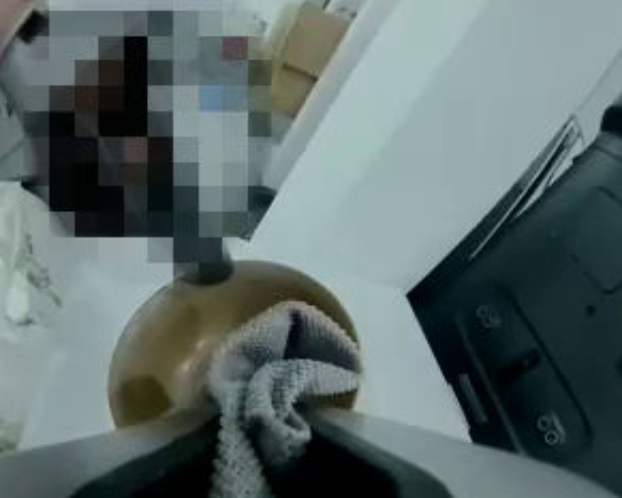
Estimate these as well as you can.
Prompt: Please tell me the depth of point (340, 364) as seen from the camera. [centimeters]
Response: 11.7

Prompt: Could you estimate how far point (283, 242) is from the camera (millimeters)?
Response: 546

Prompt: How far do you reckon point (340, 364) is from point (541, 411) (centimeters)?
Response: 54.1

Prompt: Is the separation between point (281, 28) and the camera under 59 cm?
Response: no

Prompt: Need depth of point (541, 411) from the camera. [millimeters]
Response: 444

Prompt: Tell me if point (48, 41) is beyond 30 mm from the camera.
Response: yes

